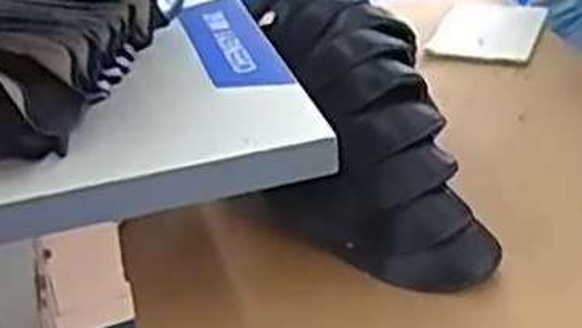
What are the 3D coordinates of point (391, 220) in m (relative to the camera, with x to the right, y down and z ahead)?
(0.093, 0.052, 0.898)

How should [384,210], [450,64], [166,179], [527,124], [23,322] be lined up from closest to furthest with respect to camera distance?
[166,179], [384,210], [23,322], [527,124], [450,64]

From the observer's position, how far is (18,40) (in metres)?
0.836

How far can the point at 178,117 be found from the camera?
878 mm

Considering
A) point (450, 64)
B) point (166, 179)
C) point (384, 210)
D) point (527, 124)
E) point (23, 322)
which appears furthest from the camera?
point (450, 64)

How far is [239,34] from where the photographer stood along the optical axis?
1.075 meters

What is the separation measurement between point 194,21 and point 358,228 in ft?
1.059

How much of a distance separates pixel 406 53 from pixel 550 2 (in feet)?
2.334

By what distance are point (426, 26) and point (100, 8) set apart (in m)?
0.709

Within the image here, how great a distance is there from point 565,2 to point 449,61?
0.257 meters

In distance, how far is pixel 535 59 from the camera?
4.282 feet

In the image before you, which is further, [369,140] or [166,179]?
[369,140]

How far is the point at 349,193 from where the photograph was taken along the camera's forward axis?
2.964ft

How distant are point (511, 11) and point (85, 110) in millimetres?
819

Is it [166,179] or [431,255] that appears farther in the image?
[431,255]

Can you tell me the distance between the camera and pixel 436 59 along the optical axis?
1.368 meters

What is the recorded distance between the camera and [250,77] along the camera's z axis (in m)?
0.973

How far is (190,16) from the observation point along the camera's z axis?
1.083 m

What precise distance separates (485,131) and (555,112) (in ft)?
0.313

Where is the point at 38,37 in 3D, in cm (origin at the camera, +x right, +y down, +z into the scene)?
(-21.1, -10.7, 83.8)

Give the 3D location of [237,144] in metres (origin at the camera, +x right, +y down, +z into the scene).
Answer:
(-0.045, -0.017, 0.832)

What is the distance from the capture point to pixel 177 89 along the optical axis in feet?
3.065
